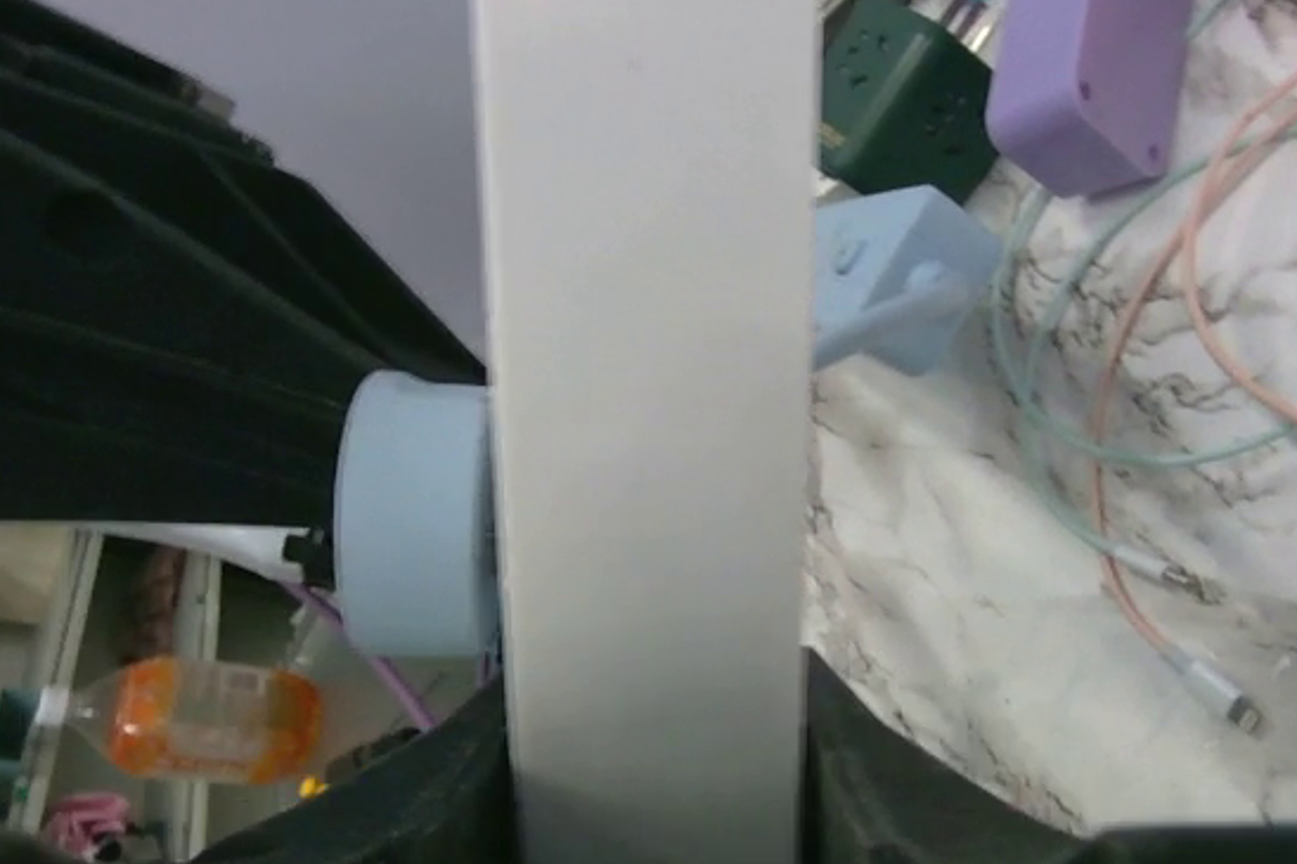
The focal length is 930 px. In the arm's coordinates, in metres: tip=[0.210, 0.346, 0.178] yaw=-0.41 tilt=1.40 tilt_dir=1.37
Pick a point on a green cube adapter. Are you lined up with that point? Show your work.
Green cube adapter: at (905, 88)
Where the gripper would land if lowered straight down: (1162, 777)
Offset right in the image ~ -0.010 m
Offset up in the image ~ 0.221 m
Image right, in the arm's axes = (cos(yaw), sin(yaw)) = (cos(-0.41), sin(-0.41)) = (0.917, -0.399)
Image up, in the arm's axes = (-sin(yaw), cos(yaw)) = (0.399, 0.917)
Move = offset right * image right + offset up * image up = -0.010 * (0.917, -0.399) + 0.221 * (0.399, 0.917) = (0.079, 0.207) m
Goal = tip + move = (0.210, 0.346) + (0.079, 0.207) = (0.289, 0.553) m
Length of the move = sqrt(0.079**2 + 0.207**2) = 0.222 m
Lined up (within 0.02 m)? 0.222 >= 0.02, so no
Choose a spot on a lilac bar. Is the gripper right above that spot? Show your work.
Lilac bar: at (1085, 98)
Where the gripper would land if lowered straight down: (1162, 777)
Offset right in the image ~ 0.041 m (as if seen from straight overhead; perspective puts the point's pixel left of the landing spot)
Offset up in the image ~ 0.177 m
Image right, in the arm's axes = (cos(yaw), sin(yaw)) = (cos(-0.41), sin(-0.41)) = (0.917, -0.399)
Image up, in the arm's axes = (-sin(yaw), cos(yaw)) = (0.399, 0.917)
Move = offset right * image right + offset up * image up = 0.041 * (0.917, -0.399) + 0.177 * (0.399, 0.917) = (0.108, 0.146) m
Goal = tip + move = (0.210, 0.346) + (0.108, 0.146) = (0.318, 0.492) m
Length of the move = sqrt(0.108**2 + 0.146**2) = 0.182 m
Lined up (within 0.02 m)? 0.182 >= 0.02, so no
